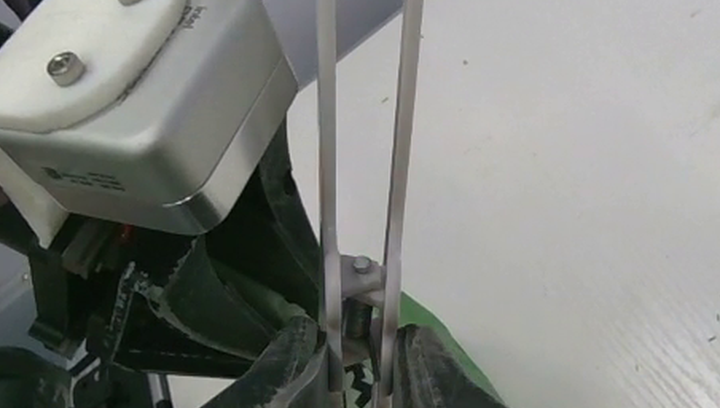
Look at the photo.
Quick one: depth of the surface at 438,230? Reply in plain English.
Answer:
It's about 46.4 cm away.
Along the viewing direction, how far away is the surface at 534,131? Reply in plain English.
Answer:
The camera is 46.5 cm from the surface at 534,131.
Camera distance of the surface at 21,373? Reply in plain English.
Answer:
Estimated at 40.7 cm.
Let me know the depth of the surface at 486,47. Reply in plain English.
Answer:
It's 53.0 cm away.
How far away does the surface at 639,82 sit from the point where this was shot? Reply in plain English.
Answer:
About 44.3 cm from the camera.
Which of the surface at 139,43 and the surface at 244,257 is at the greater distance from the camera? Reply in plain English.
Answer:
The surface at 244,257 is the more distant one.
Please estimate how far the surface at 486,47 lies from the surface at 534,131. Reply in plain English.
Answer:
Somewhere around 9.7 cm.
